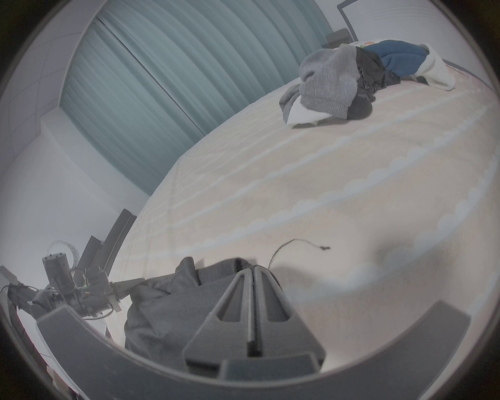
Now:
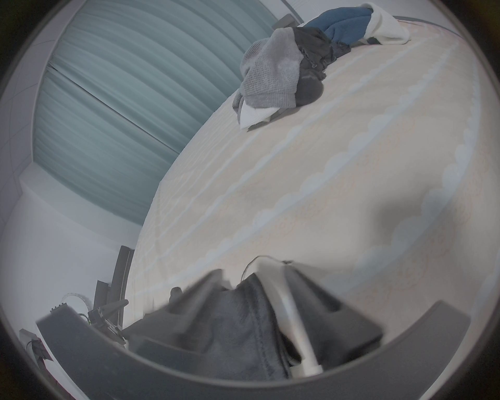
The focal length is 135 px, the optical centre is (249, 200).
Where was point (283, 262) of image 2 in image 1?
[320, 248]
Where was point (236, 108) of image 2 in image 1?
[282, 104]
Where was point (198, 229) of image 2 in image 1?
[225, 205]
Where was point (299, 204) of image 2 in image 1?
[342, 201]
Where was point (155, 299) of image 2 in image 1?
[155, 265]
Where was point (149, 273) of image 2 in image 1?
[153, 239]
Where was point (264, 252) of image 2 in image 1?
[303, 237]
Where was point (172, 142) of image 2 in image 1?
[201, 122]
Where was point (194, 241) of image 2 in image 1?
[218, 216]
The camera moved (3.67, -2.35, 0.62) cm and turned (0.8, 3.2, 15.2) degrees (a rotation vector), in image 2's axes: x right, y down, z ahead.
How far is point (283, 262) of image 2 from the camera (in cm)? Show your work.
Same point in image 1: (320, 248)
Lens distortion: too large to triangulate
Depth by eye ≈ 9.8 cm
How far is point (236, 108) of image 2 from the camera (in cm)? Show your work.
Same point in image 1: (282, 104)
Lens distortion: too large to triangulate
Depth by eye ≈ 31.3 cm
